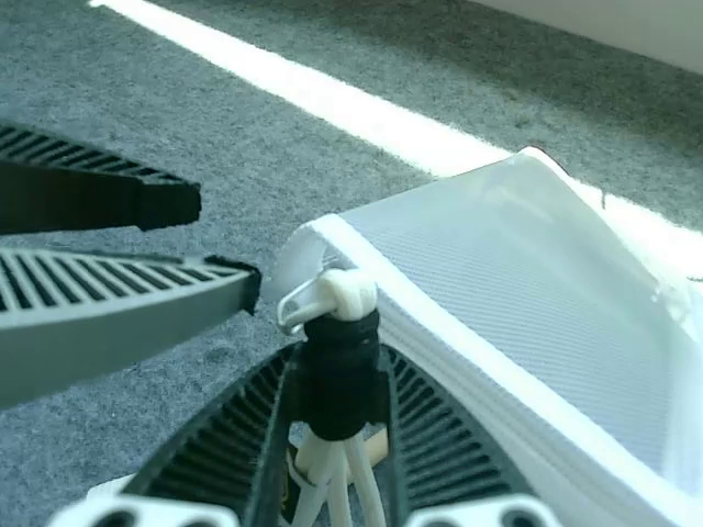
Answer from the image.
the spot at (x=673, y=244) z-depth = 11.8 inches.
closest to lens, the white bead @ (x=347, y=293) or the spot at (x=194, y=361) = The white bead @ (x=347, y=293).
nearest to cam (the spot at (x=680, y=43)|the spot at (x=81, y=225)) = The spot at (x=81, y=225).
the spot at (x=357, y=123) observed depth = 14.4 inches.
